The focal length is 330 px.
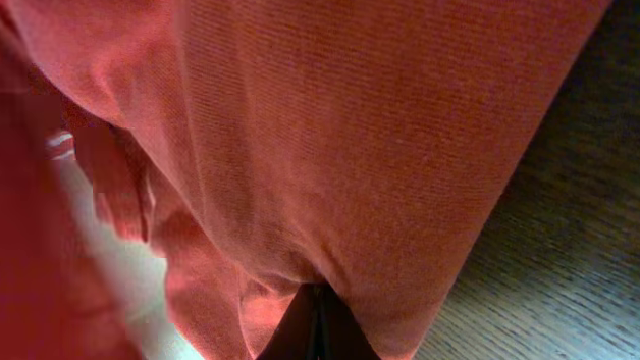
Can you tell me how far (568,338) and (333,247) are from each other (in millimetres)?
55

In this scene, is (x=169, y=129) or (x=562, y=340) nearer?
(x=562, y=340)

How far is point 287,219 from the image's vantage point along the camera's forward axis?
3.53 inches

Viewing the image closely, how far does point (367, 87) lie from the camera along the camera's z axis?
64 millimetres

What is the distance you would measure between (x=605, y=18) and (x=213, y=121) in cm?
8.4

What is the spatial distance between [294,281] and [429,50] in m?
0.072

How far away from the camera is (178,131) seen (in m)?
0.106

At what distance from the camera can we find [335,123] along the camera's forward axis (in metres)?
0.070

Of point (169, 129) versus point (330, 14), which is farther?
point (169, 129)

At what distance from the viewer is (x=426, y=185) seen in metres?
0.068

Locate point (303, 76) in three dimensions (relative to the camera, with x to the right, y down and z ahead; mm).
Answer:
(-3, -21, 69)

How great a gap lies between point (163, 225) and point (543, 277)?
0.443 feet

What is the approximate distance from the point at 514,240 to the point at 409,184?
2.8cm

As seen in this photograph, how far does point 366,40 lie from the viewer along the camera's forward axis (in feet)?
0.198

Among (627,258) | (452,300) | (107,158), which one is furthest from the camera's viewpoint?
(107,158)

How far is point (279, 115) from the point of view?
77 mm

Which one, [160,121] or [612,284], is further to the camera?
[160,121]

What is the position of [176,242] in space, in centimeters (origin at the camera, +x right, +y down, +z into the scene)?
(-6.1, 2.6, 13.9)

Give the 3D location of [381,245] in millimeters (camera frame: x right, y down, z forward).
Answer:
(15, 15, 78)

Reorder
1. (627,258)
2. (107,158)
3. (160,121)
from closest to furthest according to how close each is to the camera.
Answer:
(627,258)
(160,121)
(107,158)

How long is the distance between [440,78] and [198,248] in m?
0.115

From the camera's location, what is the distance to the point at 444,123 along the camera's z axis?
62mm

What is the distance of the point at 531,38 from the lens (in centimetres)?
5.2
